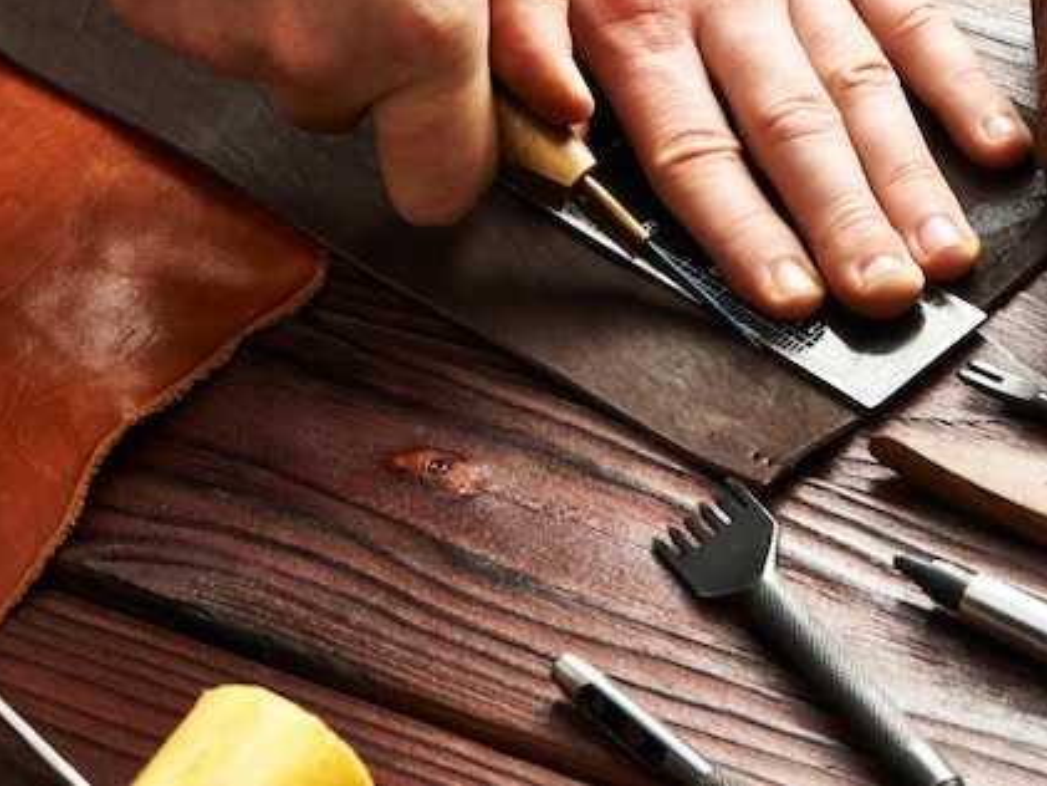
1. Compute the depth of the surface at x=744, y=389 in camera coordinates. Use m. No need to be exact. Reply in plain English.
The camera is separated from the surface at x=744, y=389 by 0.73 m.
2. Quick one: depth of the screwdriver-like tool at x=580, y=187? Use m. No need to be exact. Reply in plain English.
The screwdriver-like tool at x=580, y=187 sits 0.76 m from the camera.
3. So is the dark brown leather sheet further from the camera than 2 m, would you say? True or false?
false
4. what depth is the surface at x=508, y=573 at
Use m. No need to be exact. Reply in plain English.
Measured from the camera, the surface at x=508, y=573 is 0.69 m away.
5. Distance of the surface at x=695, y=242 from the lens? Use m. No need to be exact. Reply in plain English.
The depth of the surface at x=695, y=242 is 0.77 m.
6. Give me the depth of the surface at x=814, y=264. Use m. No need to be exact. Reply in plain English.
The surface at x=814, y=264 sits 0.76 m from the camera.
